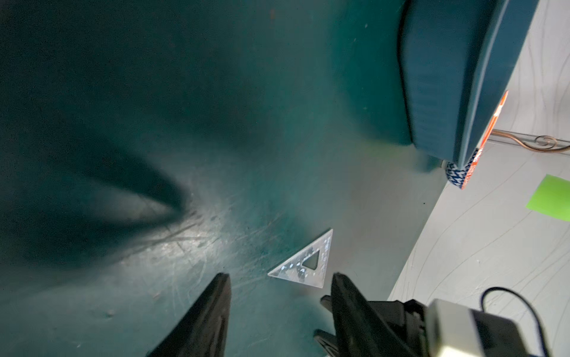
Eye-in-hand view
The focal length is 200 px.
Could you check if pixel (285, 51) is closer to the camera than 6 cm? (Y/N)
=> N
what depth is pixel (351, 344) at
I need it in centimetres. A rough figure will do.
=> 8
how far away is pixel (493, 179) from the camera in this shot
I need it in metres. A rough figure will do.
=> 0.71
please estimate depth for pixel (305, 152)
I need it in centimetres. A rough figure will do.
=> 19
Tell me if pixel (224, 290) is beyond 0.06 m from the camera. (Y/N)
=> Y
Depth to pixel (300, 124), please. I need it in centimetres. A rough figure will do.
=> 17
